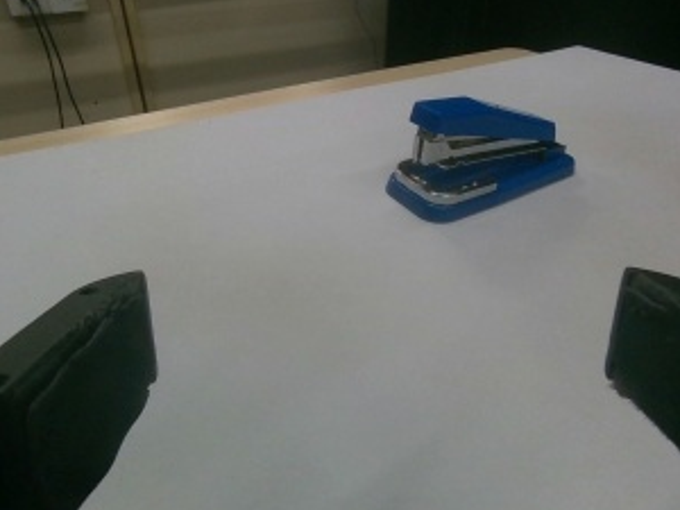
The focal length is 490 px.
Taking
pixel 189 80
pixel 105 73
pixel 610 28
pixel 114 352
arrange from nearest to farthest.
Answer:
pixel 114 352
pixel 610 28
pixel 105 73
pixel 189 80

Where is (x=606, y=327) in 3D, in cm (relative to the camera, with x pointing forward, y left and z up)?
(22.6, -12.2, -3.3)

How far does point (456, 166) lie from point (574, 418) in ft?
0.535

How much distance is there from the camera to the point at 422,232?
28.7 cm

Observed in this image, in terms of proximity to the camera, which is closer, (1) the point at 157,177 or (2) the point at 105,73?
(1) the point at 157,177

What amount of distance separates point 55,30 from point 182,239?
125.4 cm

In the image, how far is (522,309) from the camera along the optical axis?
23.5 cm

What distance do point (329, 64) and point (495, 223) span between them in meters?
1.609

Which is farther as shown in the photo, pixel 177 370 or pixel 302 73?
pixel 302 73

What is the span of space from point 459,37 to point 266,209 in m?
1.205

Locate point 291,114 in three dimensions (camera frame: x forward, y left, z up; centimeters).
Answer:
(42.9, 4.3, 12.2)

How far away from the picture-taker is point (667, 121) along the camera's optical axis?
43.1 cm

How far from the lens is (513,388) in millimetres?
198

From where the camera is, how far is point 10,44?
1160 millimetres

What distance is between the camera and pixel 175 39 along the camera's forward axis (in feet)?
4.634

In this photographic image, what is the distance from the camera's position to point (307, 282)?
0.816 feet

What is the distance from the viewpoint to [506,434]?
181mm

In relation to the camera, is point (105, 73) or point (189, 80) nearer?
point (105, 73)

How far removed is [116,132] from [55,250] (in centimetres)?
21.9

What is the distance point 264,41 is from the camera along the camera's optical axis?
5.154ft

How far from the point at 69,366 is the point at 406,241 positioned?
22.8 cm

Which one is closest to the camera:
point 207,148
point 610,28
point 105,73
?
point 207,148

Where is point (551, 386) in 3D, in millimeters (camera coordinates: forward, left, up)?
(199, -85, -53)
